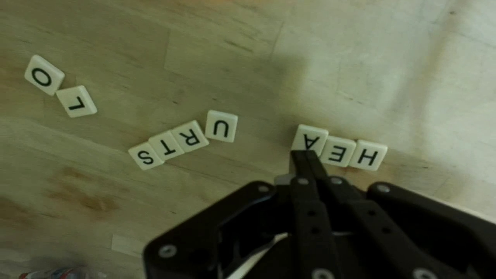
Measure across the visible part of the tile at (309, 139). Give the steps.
Actual size ≈ 2.0 cm
Edges: (294, 136), (325, 143)
Size in the image = sqrt((325 - 294)^2 + (143 - 136)^2) = 32 px
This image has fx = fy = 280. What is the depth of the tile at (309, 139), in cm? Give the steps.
Distance from the camera = focal length * actual size / size in the image = 280 * 2.0 / 32 = 17.5 cm
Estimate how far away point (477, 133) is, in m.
0.166
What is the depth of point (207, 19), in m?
0.148
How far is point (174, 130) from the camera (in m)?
0.182
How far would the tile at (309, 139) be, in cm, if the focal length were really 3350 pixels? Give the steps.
Distance from the camera = focal length * actual size / size in the image = 3350 * 2.0 / 32 = 209.4 cm
